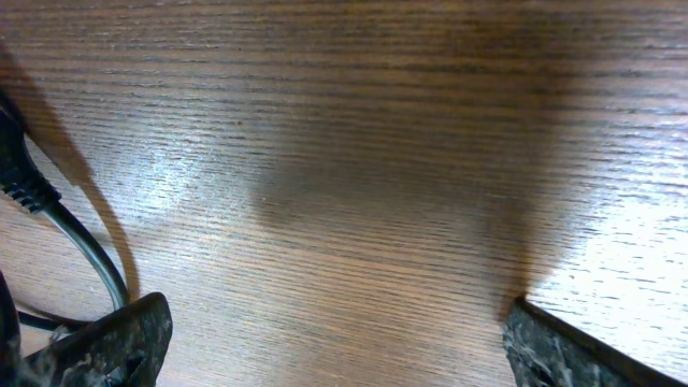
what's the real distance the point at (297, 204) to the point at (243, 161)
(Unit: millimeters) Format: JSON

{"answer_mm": 18}

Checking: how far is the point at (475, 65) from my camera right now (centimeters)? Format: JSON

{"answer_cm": 6.7}

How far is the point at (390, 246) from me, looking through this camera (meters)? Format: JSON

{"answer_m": 0.095}

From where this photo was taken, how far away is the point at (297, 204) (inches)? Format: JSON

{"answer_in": 3.8}

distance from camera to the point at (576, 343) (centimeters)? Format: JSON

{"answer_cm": 7.0}

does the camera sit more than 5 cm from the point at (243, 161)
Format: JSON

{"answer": true}

